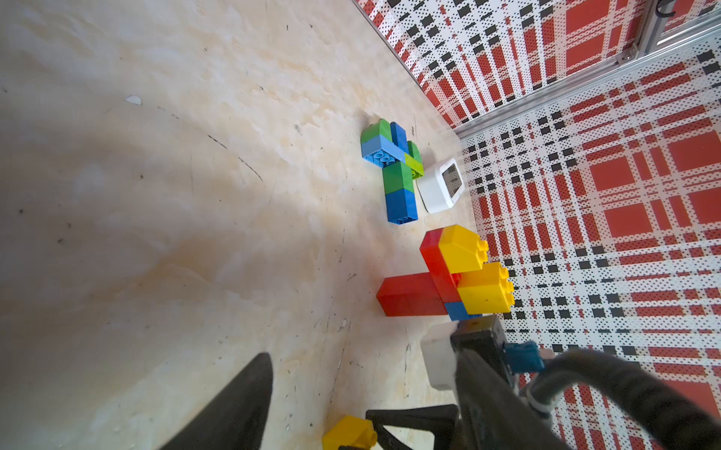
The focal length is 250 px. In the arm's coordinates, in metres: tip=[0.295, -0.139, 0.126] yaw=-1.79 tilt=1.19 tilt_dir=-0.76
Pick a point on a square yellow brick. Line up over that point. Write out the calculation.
Square yellow brick: pixel (484, 286)
Where the gripper would land: (220, 361)
Offset right in the image: about 0.165 m
Offset up in the image: about 0.055 m
Image right, in the arm's axes = (cos(yaw), sin(yaw)) = (cos(-1.79), sin(-1.79)) = (-0.217, -0.976)
Image up, in the arm's axes = (-sin(yaw), cos(yaw)) = (0.976, -0.217)
Move = offset right * image right + offset up * image up = 0.165 * (-0.217, -0.976) + 0.055 * (0.976, -0.217) = (0.018, -0.173) m
Target = tip + move = (0.295, -0.139) + (0.018, -0.173) = (0.313, -0.312) m
Length of the move = sqrt(0.018^2 + (-0.173)^2) = 0.174 m
Lined up before moving (within 0.02 m)? 0.174 >= 0.02, so no
